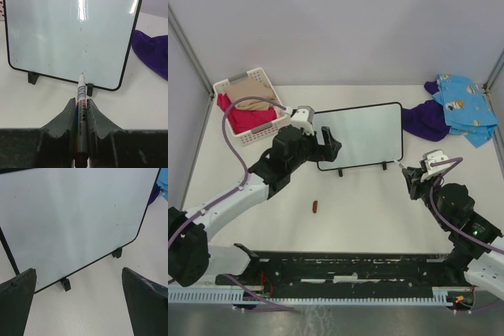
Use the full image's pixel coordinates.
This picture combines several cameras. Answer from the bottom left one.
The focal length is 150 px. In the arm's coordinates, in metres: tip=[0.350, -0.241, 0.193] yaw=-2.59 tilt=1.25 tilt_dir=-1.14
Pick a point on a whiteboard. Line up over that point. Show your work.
Whiteboard: pixel (69, 213)
Going straight down, the gripper lands at: (48, 289)
Error right in the image ≈ 0.001 m
Error up in the image ≈ 0.092 m
Image right, in the arm's axes = (cos(yaw), sin(yaw)) = (cos(-2.59), sin(-2.59)) = (-0.852, -0.524)
Image up, in the arm's axes = (-sin(yaw), cos(yaw)) = (0.524, -0.852)
Move = error right × image right + error up × image up = 0.001 × (-0.852, -0.524) + 0.092 × (0.524, -0.852) = (0.047, -0.079) m
Target = tip + move = (0.350, -0.241) + (0.047, -0.079) = (0.397, -0.320) m
Length of the move = √(0.047² + (-0.079)²) = 0.092 m
Lined up already (within 0.02 m)? 0.092 ≥ 0.02, so no
